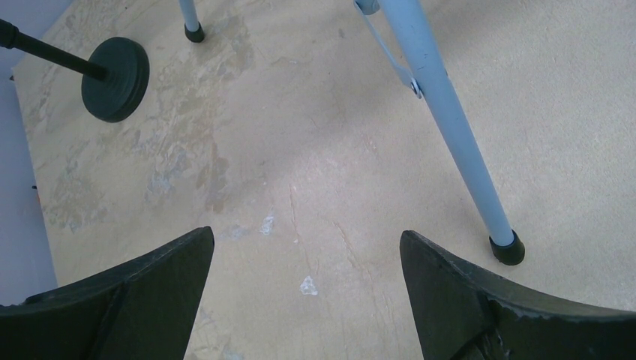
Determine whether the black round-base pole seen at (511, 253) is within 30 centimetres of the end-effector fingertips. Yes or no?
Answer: yes
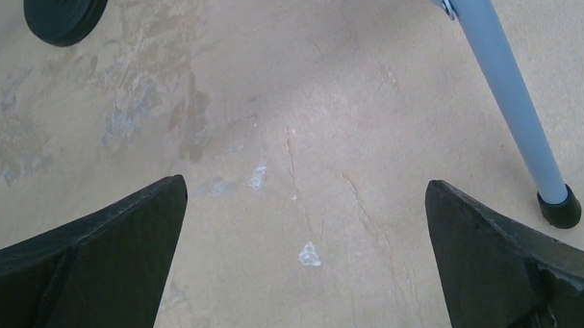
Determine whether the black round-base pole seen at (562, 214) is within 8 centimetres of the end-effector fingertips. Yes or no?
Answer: no
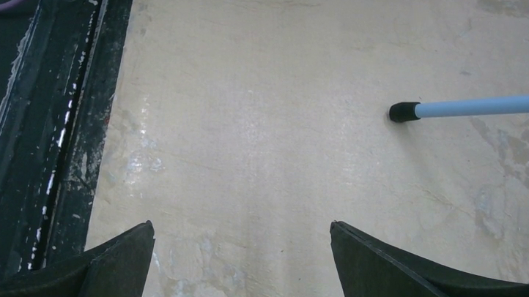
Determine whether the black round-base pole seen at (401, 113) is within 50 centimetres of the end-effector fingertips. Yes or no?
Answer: yes
